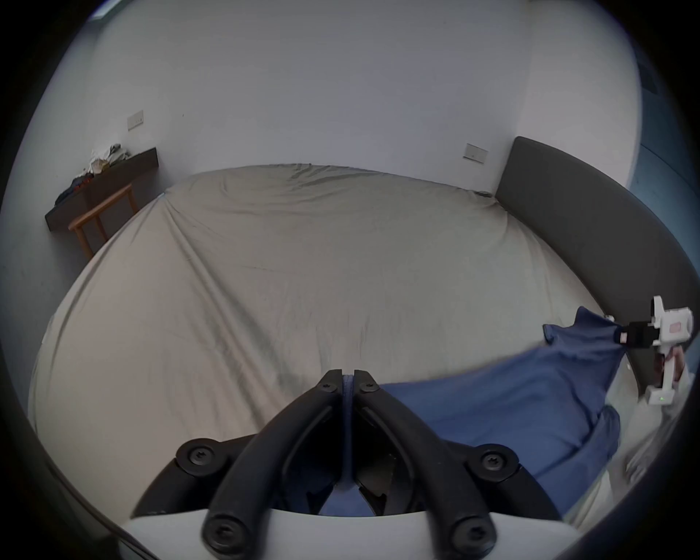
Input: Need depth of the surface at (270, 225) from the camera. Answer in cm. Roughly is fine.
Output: ~51 centimetres.
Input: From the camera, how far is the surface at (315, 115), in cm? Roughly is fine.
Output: ~83 centimetres.
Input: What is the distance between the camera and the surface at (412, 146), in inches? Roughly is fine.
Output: ~38 inches.
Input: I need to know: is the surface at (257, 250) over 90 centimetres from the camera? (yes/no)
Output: No.
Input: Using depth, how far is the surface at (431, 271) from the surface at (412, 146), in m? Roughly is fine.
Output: ~0.92 metres.
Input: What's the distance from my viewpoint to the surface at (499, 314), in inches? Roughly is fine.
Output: ~14 inches.
